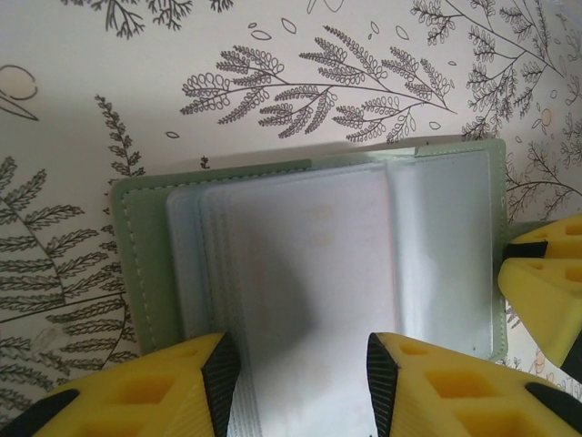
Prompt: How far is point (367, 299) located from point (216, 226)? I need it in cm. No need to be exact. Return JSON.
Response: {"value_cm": 6}

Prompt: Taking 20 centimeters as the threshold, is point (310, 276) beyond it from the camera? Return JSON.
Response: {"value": false}

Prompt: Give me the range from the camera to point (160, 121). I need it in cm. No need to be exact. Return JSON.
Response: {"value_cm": 9}

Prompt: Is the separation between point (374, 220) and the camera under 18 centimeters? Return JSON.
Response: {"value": true}

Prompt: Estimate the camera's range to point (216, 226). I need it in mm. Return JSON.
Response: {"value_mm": 90}

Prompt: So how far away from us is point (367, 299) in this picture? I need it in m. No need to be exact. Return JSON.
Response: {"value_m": 0.12}

